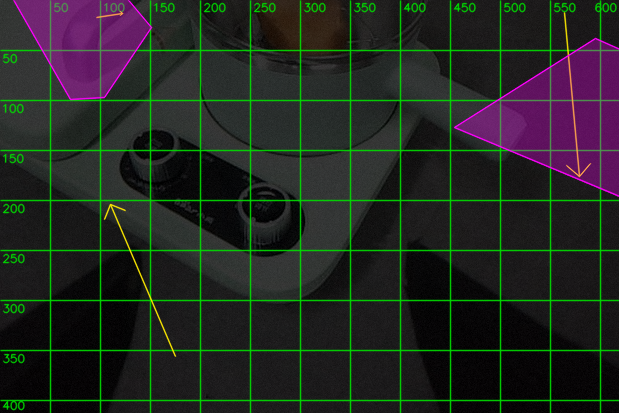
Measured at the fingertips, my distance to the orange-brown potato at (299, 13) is 25.0 cm.
